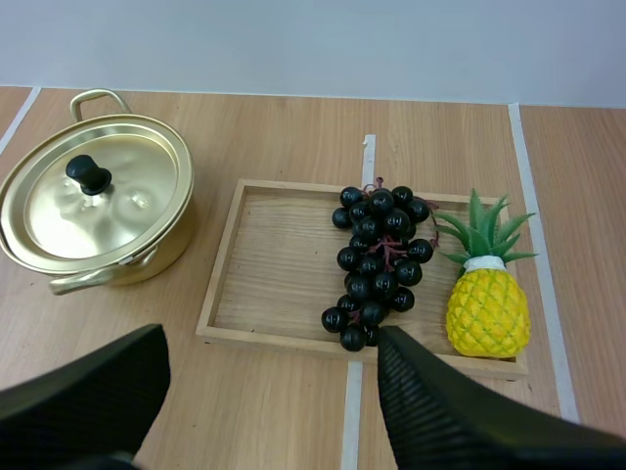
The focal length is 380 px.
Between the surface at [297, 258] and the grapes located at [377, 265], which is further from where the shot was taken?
the surface at [297, 258]
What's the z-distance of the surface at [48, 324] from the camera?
34.9 cm
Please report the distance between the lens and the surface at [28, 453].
6.3 cm
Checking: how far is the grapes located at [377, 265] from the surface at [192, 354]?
17.7 cm
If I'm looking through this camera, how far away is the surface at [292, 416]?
30.0 cm
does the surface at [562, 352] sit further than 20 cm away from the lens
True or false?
true
